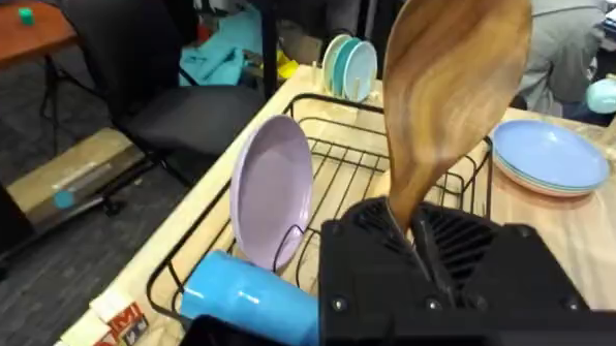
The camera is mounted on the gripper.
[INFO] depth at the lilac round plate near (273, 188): 46 cm.
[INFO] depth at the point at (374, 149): 66 cm.
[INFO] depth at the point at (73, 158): 163 cm.
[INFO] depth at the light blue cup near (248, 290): 35 cm.
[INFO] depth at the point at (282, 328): 33 cm.
